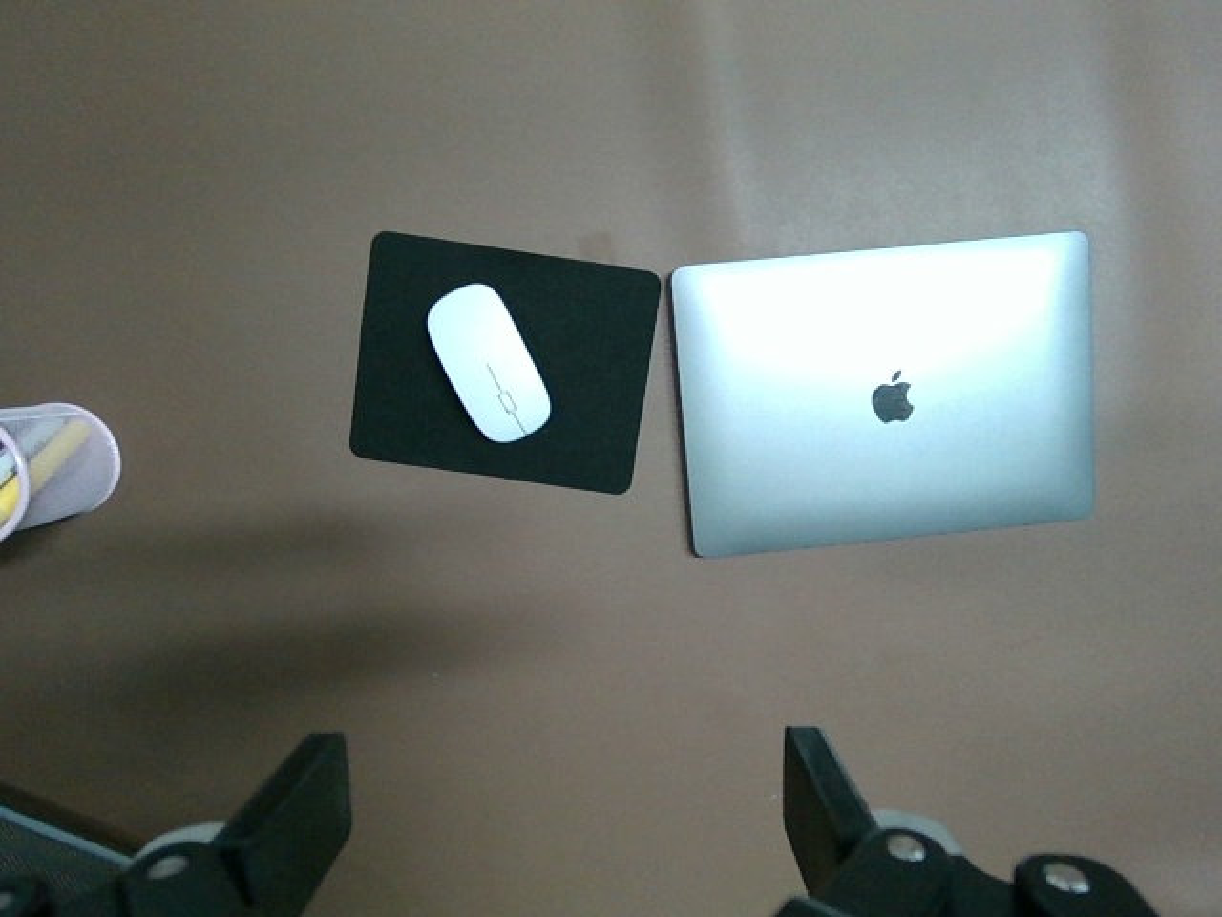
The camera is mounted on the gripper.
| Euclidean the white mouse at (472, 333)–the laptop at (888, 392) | 299 mm |
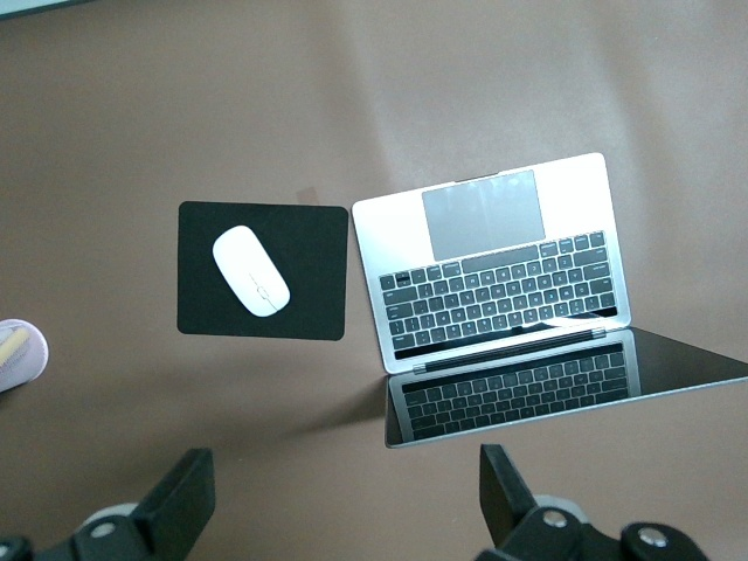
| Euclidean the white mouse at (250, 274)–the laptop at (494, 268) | 287 mm |
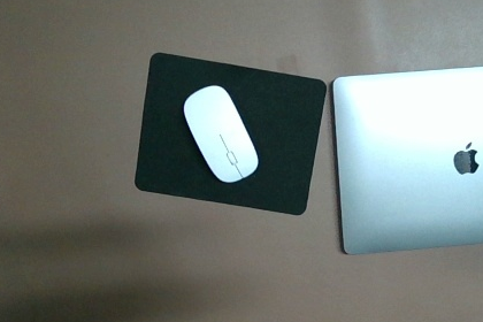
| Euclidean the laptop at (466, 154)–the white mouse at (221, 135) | 288 mm |
